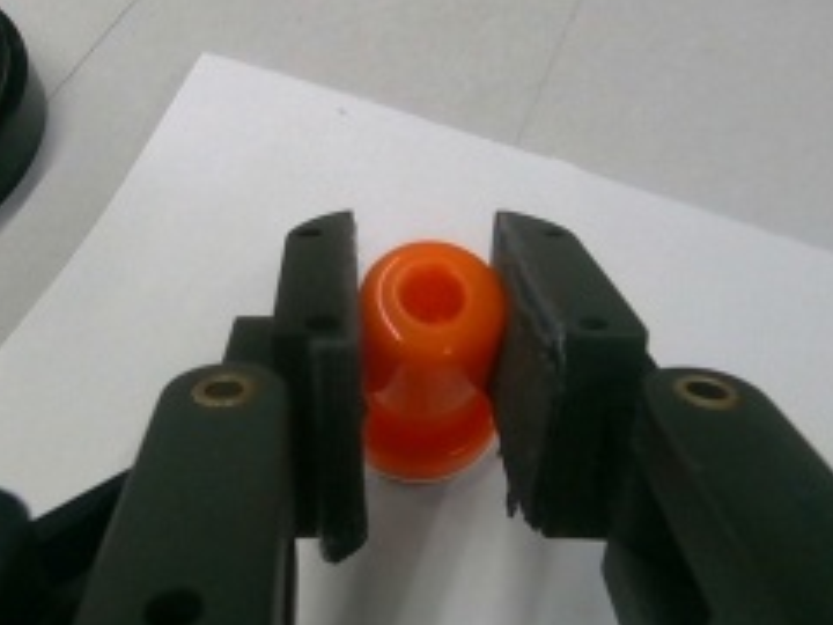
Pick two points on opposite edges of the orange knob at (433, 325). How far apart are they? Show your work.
Real size ≈ 3.2 cm
Opposite edges: (433, 244), (433, 477)
Apparent size = 477 - 244 = 233 px
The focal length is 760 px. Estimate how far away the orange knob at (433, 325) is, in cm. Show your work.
Depth = focal length · real size / apparent size = 760 · 3.2 / 233 = 10.4 cm
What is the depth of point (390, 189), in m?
0.14
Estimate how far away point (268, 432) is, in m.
0.07
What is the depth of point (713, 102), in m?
0.15
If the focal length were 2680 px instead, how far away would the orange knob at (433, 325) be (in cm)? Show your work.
Depth = focal length · real size / apparent size = 2680 · 3.2 / 233 = 36.8 cm
